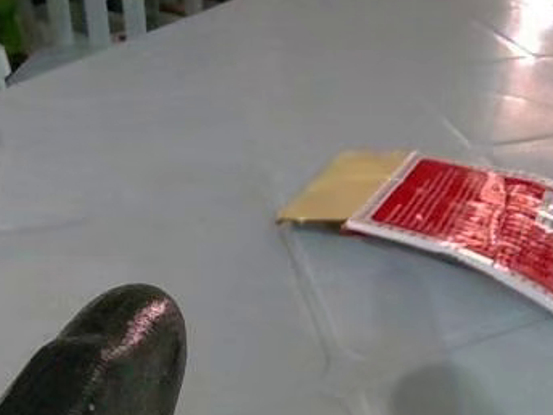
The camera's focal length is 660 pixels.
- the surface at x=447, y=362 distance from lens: 195 mm.
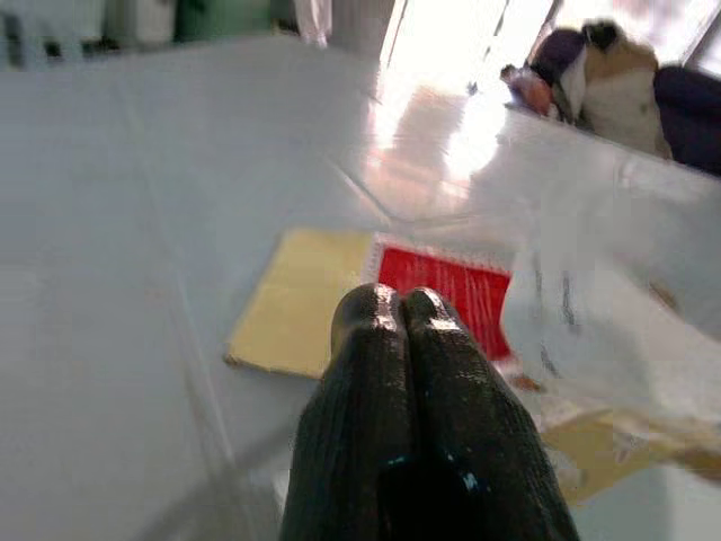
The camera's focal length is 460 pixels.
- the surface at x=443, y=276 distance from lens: 172 mm.
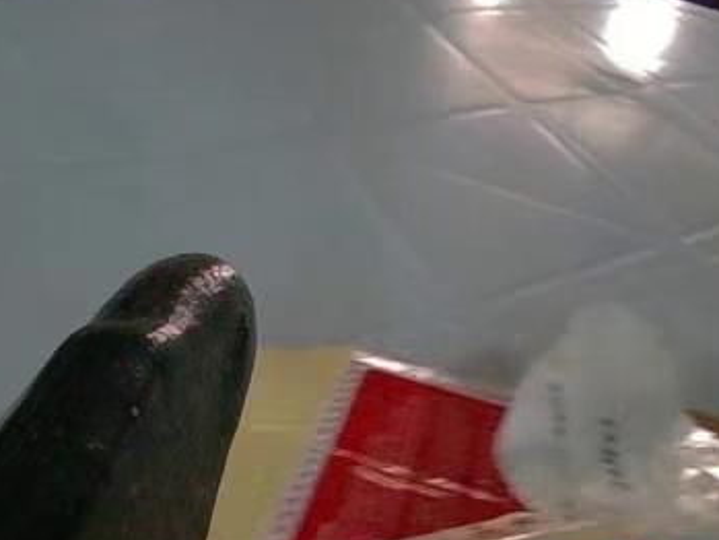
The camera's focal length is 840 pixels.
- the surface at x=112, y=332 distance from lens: 79 mm.
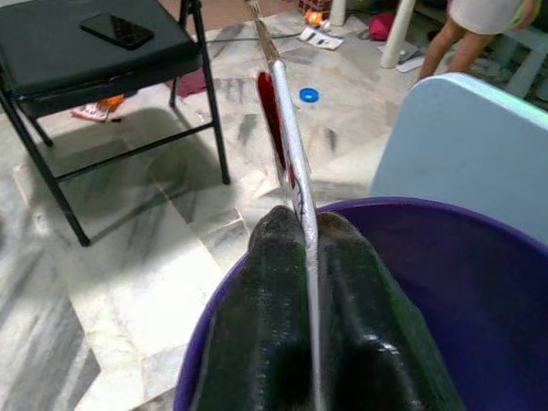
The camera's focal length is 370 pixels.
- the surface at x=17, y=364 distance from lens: 785 mm.
